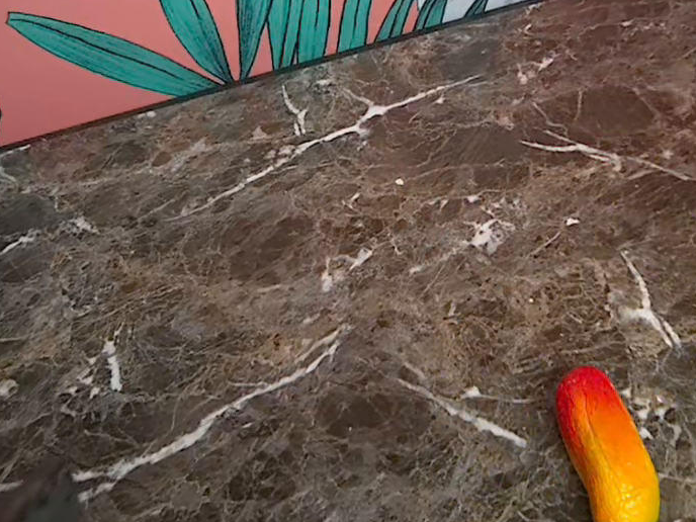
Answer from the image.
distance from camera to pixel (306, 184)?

55.9 centimeters

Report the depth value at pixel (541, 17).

63.1 centimeters

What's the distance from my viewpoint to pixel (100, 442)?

46.3 centimeters

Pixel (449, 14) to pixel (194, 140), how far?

28.9 centimeters

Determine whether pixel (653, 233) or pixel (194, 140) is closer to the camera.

pixel (653, 233)

